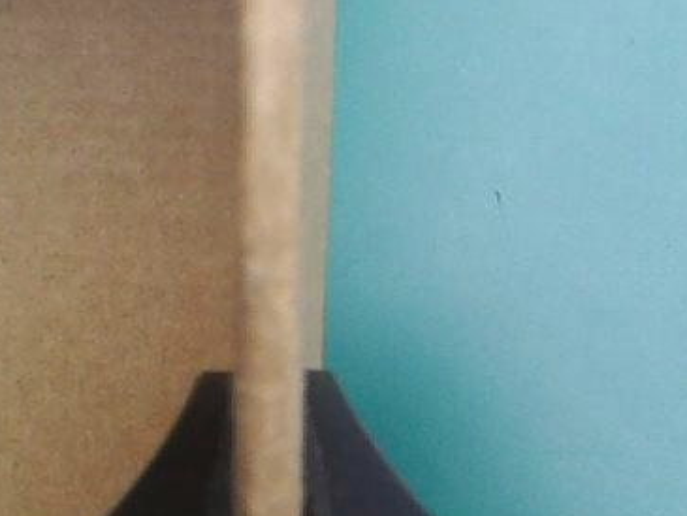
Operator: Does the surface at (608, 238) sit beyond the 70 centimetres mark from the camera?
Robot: No.
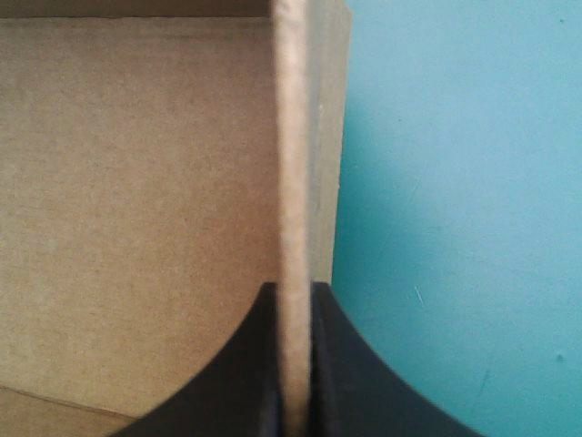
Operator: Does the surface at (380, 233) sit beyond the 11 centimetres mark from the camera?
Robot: Yes.
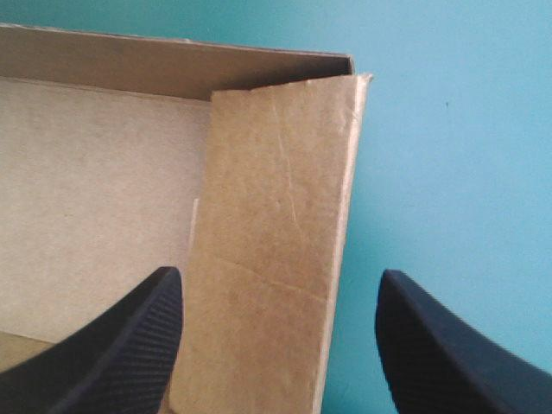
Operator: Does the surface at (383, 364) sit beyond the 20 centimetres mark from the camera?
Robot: No.
